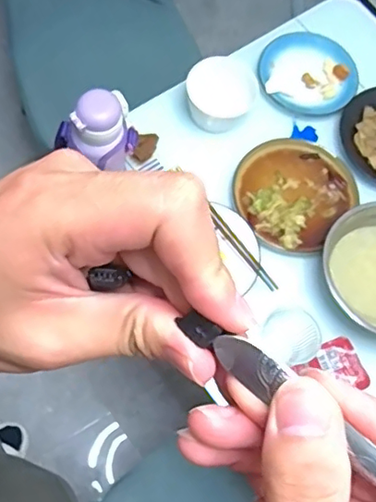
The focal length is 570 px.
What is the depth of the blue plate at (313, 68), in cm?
100.9
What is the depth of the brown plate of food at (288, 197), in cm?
93.4
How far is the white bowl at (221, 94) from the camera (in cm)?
94.1
